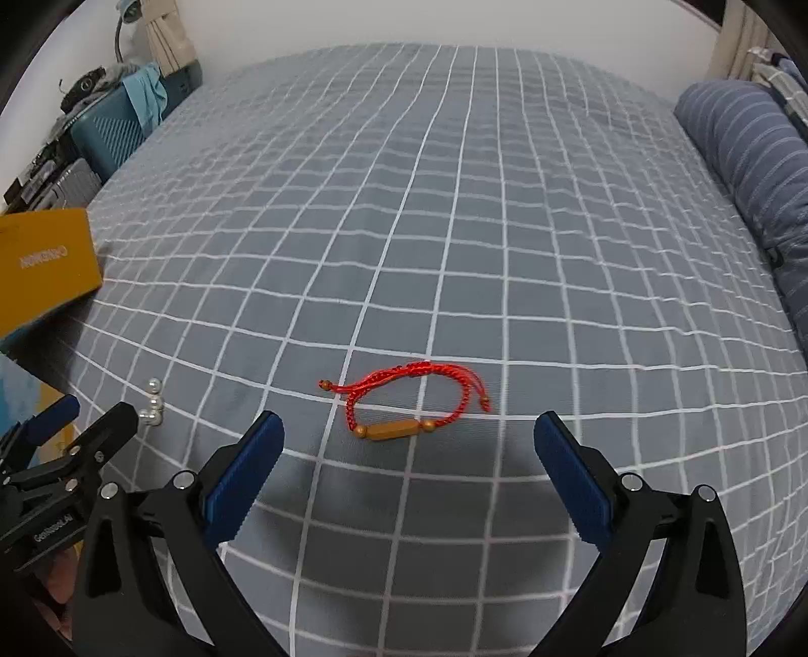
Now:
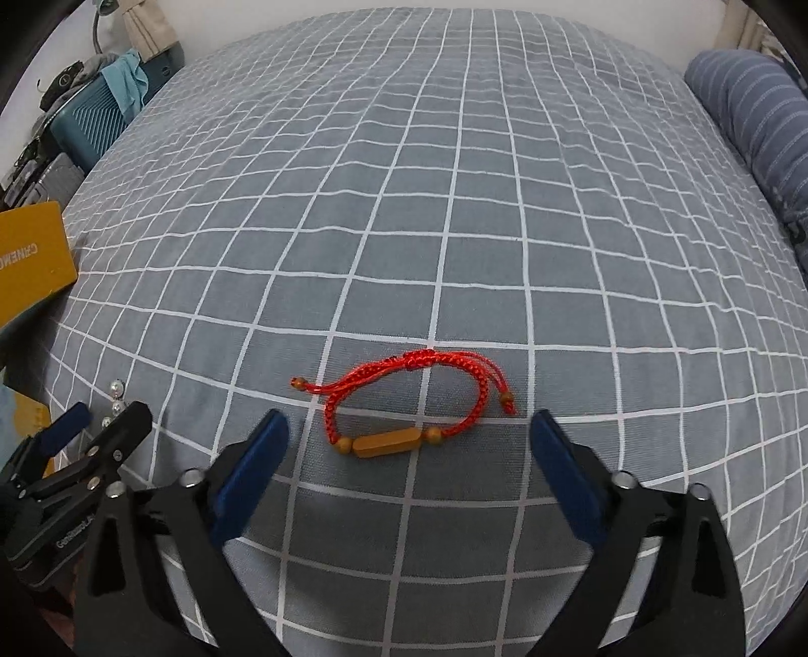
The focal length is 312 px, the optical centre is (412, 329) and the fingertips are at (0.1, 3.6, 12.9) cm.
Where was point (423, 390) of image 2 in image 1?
[421, 392]
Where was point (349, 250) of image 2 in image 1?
[365, 283]
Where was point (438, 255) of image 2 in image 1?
[435, 290]
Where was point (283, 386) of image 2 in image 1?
[312, 387]
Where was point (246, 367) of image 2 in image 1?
[280, 372]
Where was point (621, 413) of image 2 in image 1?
[578, 414]
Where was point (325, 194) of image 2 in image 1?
[344, 233]
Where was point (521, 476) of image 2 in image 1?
[494, 459]
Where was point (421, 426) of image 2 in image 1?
[419, 418]
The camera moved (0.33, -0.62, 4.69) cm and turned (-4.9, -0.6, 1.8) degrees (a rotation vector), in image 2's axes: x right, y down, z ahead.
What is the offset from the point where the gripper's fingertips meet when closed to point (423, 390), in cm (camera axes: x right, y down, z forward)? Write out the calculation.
In image 1: (421, 392)
Lens distortion: small
Corrected for the turn = (421, 392) rotated by (4.9, 0.6, -1.8) degrees = (426, 364)
Parallax in y = 364 − 390 = -26 px
Pixels from centre = 364 − 329 = 35 px
Depth = (focal length × move down − pixels from centre × move ahead) ÷ parallax = (312 × (-0.62) − 35 × 4.69) ÷ (-26) = (-193.44 − 164.15) ÷ (-26) = -357.59 ÷ (-26) = 13.8 cm
Right of the camera = (x − centre x) × depth ÷ focal length = (423 − 412) × 13.8 ÷ 312 = 0.5 cm
Down from the camera = (y − centre y) × depth ÷ focal length = (390 − 329) × 13.8 ÷ 312 = 2.7 cm
From the fingertips = (right, down, depth) − fingertips = (0.5, 2.7, 13.8) − (0.1, 3.6, 12.9) = (0.4, -0.9, 0.9) cm
If I closed now, would that point be between the fingertips? maybe
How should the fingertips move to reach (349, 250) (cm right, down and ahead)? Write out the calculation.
In image 1: (365, 283)
Lens distortion: small
Corrected for the turn = (365, 283) rotated by (4.9, 0.6, -1.8) degrees = (366, 257)
Parallax in x = 366 − 349 = 17 px
Pixels from centre = 366 − 412 = -46 px
Depth = (focal length × move right − pixels from centre × move ahead) ÷ parallax = (312 × 0.33 − (-46) × 4.69) ÷ 17 = (102.96 − (-215.74)) ÷ 17 = 318.7 ÷ 17 = 18.7 cm
Right of the camera ≈ -3.9 cm
Down from the camera ≈ -4.9 cm
From the fingertips = (right, down, depth) − fingertips = (-3.9, -4.9, 18.7) − (0.1, 3.6, 12.9) = (-4.0, -8.5, 5.8) cm
If I closed now, would that point be between the fingertips? no
